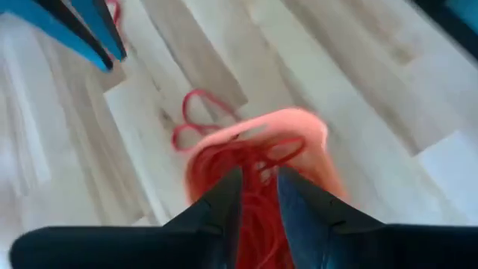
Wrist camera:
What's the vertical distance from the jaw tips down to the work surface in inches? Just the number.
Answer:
4.2
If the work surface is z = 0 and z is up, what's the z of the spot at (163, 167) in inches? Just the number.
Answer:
0.0
